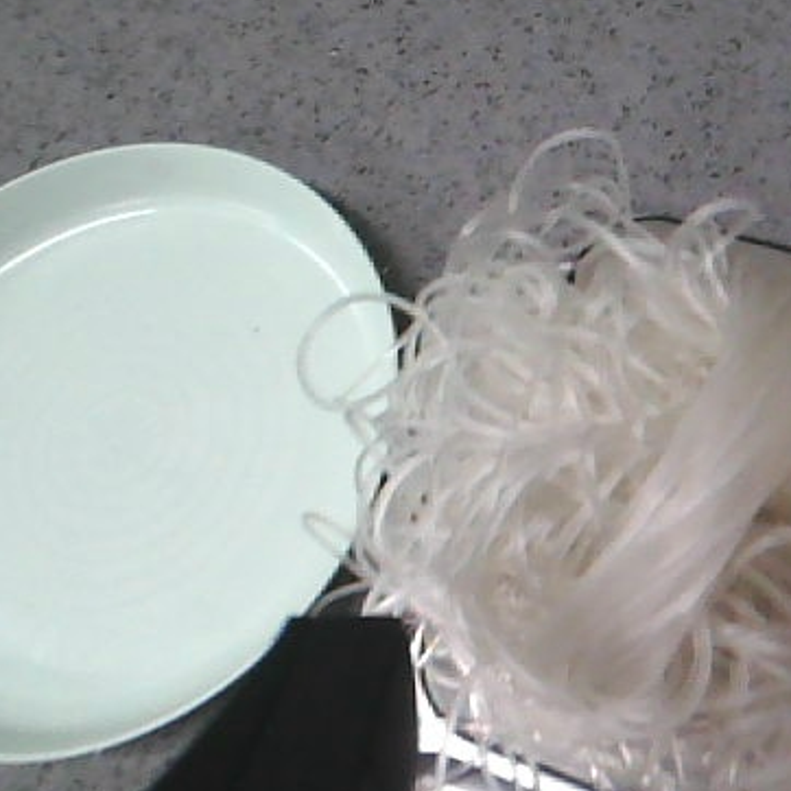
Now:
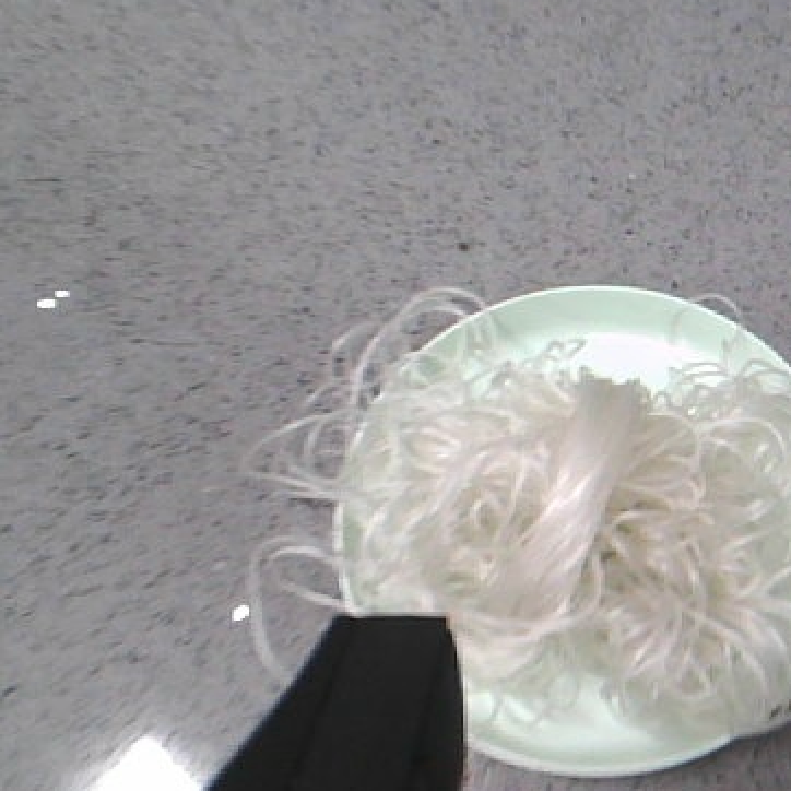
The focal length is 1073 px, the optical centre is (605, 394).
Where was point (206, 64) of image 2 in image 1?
out of view
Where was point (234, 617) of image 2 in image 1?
out of view
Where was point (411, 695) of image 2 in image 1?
on the gripper
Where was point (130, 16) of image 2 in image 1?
out of view
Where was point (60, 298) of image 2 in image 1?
out of view
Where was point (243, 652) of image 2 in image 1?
out of view
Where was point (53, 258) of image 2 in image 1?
out of view
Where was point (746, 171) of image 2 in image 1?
out of view
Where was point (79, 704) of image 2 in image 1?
out of view
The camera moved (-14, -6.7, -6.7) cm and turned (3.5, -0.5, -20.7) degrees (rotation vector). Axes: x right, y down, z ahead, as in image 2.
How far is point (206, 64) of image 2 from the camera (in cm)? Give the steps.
Same point in image 1: out of view, so can't triangulate
Depth ≈ 50.0 cm
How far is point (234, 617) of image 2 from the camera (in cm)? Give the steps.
Same point in image 1: out of view, so can't triangulate
Depth ≈ 38.2 cm
